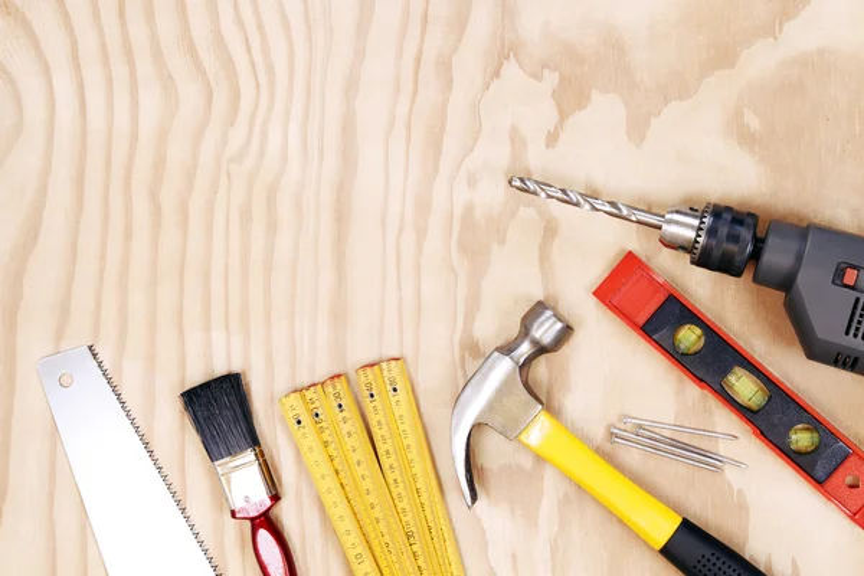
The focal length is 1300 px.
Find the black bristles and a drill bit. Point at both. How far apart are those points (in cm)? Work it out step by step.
Black bristles: pixel (222, 416), depth: about 85.6 cm
Drill bit: pixel (586, 202), depth: about 82.0 cm
Difference in the image plane: about 27.4 cm
Depth difference = 85.6 - 82.0 = 3.6 cm
Distance = sqrt(difference in the image plane^2 + depth difference^2) = sqrt(27.4^2 + 3.6^2) = 27.6 cm
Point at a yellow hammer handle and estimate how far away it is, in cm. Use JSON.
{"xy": [601, 480], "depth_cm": 82.1}
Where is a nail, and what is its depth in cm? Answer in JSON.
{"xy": [687, 447], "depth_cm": 84.3}
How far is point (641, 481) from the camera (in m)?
0.847
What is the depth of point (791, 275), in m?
0.787
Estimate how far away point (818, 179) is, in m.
0.840
